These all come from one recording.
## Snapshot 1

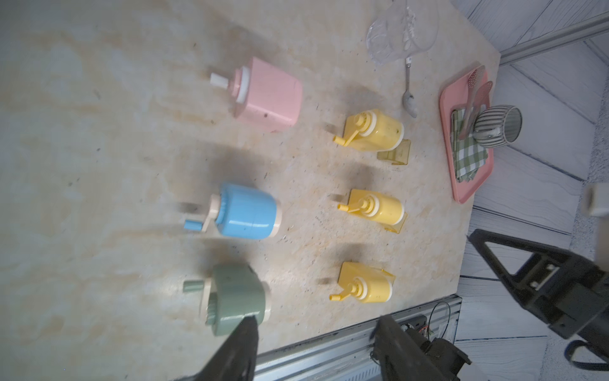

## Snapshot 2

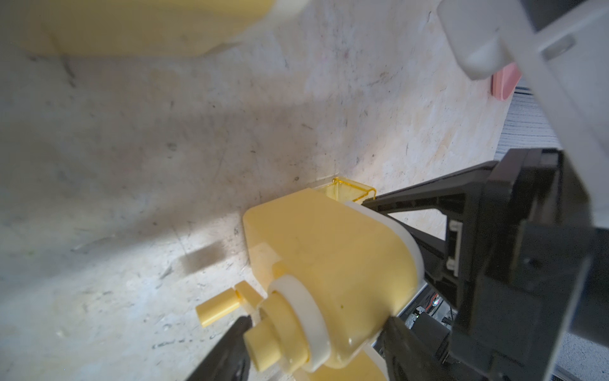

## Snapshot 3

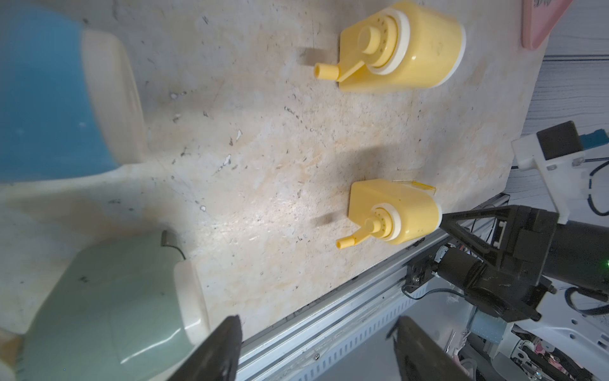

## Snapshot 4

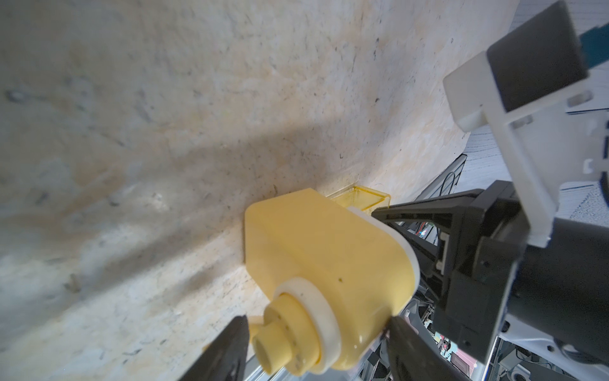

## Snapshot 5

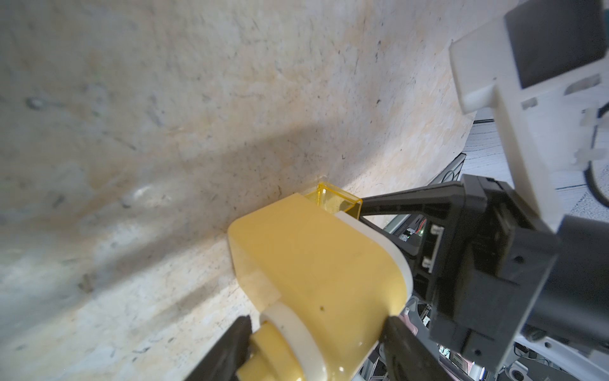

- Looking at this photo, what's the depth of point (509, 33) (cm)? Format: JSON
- {"result_cm": 8.6}
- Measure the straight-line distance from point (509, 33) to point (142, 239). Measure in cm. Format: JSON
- {"result_cm": 16.7}
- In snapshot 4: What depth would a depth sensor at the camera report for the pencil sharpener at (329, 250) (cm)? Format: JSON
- {"result_cm": 9.0}
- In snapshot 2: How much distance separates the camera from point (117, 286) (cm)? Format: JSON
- {"result_cm": 9.4}
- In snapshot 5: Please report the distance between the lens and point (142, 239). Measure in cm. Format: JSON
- {"result_cm": 8.5}
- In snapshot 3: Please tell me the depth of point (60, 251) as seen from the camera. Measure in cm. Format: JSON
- {"result_cm": 13.7}
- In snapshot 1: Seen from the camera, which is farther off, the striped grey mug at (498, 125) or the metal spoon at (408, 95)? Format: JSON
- {"result": "striped grey mug"}
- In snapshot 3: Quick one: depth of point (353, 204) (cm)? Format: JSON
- {"result_cm": 25.4}
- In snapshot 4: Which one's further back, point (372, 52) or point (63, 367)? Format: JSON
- {"result": "point (372, 52)"}
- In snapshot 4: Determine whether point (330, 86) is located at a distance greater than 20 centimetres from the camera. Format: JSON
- {"result": false}
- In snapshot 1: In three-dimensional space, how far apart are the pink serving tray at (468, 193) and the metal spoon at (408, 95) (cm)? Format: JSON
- {"result_cm": 36.5}
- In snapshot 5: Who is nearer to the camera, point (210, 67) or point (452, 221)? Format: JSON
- {"result": "point (210, 67)"}
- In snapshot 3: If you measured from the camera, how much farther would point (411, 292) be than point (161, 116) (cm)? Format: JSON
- {"result_cm": 25.4}
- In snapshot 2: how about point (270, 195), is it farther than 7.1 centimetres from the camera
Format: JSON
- {"result": true}
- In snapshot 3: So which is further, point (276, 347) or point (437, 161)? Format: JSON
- {"result": "point (437, 161)"}
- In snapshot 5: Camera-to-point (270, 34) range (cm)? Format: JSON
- {"result_cm": 8.9}
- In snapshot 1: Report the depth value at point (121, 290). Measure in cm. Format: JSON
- {"result_cm": 25.4}
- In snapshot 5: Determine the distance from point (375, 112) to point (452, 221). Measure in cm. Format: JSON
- {"result_cm": 10.0}
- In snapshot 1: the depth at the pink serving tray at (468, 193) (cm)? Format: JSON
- {"result_cm": 62.8}
